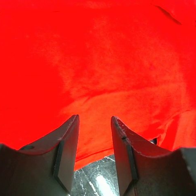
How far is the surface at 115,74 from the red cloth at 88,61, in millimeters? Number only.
50
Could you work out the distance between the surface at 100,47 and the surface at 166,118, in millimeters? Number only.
188
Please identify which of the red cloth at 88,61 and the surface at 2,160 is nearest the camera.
surface at 2,160
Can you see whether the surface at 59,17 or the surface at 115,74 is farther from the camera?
surface at 115,74
